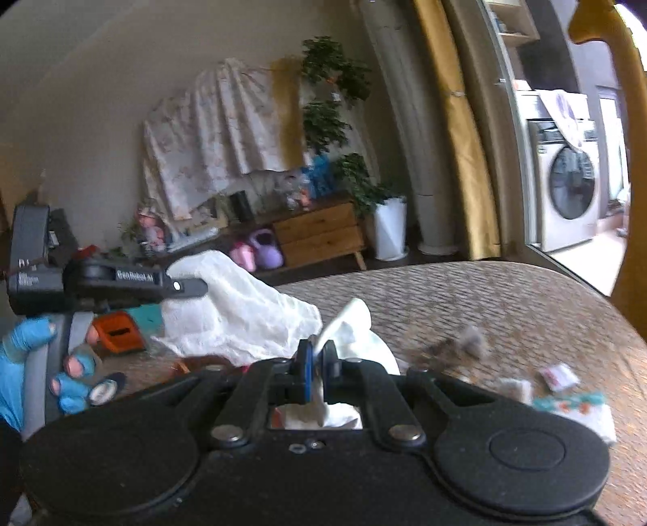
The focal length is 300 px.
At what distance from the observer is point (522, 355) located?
39.2 cm

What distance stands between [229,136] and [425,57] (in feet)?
4.345

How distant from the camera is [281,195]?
2010 millimetres

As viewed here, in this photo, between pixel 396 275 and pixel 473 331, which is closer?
pixel 473 331

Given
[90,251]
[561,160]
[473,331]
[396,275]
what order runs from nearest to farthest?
1. [473,331]
2. [396,275]
3. [561,160]
4. [90,251]

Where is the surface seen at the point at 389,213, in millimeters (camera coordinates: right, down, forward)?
(441, -390, 1793)

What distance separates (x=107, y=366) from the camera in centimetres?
72.9

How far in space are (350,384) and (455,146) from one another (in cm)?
164.0

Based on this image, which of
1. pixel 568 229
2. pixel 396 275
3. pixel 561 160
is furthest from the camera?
pixel 568 229

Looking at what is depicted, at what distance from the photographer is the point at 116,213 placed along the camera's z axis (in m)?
2.100

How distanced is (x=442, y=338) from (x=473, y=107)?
1.433 metres

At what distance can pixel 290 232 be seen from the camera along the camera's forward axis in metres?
1.850

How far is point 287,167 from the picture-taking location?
191.1 cm

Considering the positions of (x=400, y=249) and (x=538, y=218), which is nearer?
(x=538, y=218)

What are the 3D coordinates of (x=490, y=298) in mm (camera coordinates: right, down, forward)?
(356, 45, 550)

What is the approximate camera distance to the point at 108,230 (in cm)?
216.0

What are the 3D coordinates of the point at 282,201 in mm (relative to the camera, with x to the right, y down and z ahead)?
(-253, -530, 2076)

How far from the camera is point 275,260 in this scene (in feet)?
6.347

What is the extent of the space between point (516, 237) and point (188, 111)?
7.450ft

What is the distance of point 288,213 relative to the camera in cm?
190.3

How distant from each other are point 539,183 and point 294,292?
1.517 meters

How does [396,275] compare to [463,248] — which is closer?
[396,275]

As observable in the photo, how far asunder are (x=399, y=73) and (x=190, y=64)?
1.455m
